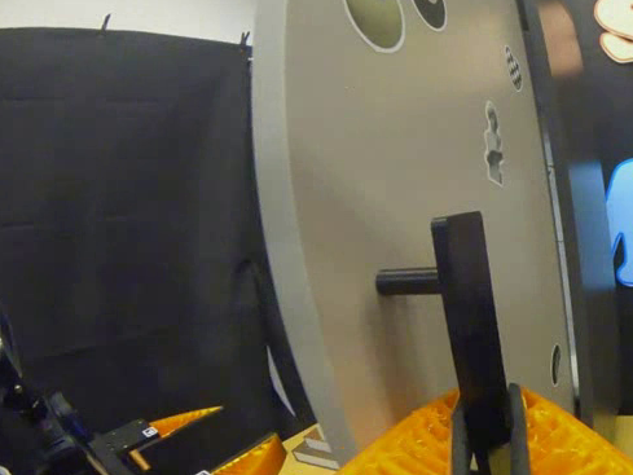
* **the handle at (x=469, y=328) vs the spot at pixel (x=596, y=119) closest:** The handle at (x=469, y=328).
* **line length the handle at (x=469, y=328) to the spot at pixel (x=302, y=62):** 102 mm.
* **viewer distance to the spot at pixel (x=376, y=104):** 147 mm.
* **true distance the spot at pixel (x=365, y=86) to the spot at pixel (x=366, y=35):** 26 mm.
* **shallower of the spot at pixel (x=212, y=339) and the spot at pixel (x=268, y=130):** The spot at pixel (x=268, y=130).
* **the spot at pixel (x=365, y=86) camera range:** 142 mm.
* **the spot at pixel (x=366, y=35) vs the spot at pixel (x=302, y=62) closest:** The spot at pixel (x=302, y=62).
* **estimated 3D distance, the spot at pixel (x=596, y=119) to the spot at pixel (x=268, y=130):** 846 mm.
